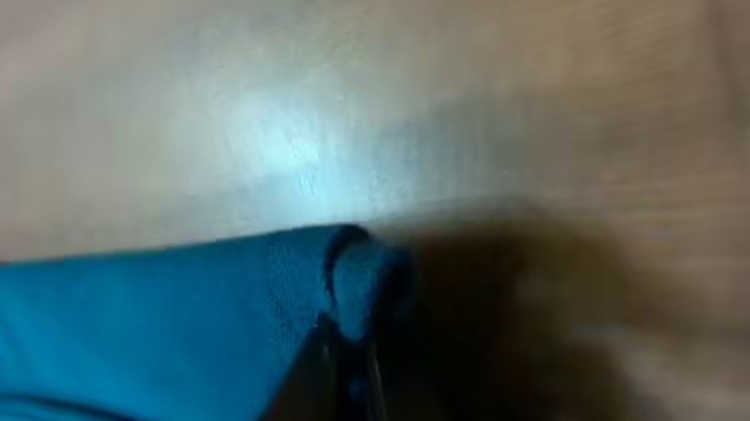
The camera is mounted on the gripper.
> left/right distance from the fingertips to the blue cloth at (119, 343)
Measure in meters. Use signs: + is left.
0.079
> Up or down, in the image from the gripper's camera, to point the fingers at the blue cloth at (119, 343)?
down
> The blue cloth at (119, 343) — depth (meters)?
0.165
